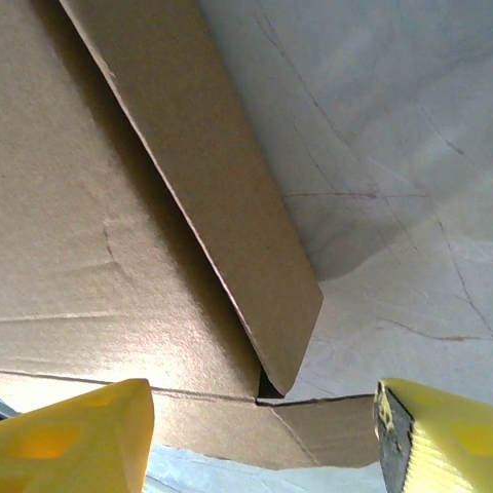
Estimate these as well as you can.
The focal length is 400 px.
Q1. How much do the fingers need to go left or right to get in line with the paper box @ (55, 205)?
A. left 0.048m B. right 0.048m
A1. A.

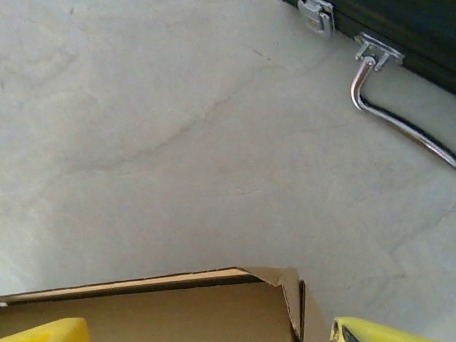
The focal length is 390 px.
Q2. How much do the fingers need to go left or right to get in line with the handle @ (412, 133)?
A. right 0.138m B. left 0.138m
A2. A.

